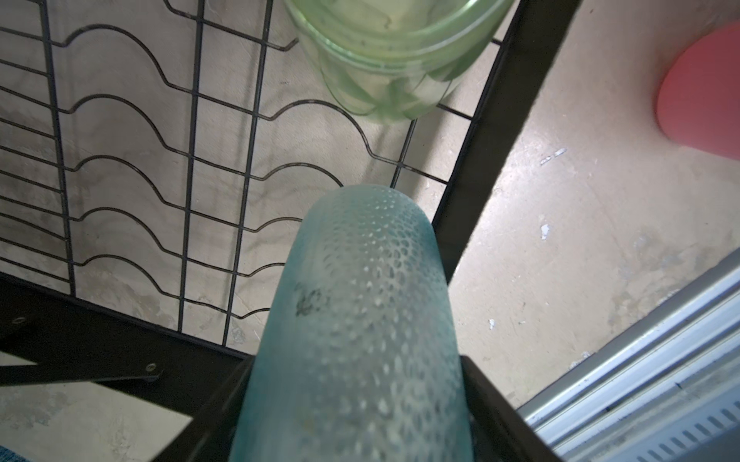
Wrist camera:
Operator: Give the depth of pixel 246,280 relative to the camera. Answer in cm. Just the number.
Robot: 19.6
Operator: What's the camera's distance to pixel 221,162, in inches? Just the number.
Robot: 6.5
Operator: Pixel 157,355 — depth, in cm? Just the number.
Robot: 18.9
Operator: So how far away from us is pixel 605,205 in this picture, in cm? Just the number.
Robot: 17.7
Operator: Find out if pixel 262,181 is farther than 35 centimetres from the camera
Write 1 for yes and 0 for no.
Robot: 0
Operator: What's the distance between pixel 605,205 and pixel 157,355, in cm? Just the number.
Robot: 33.2
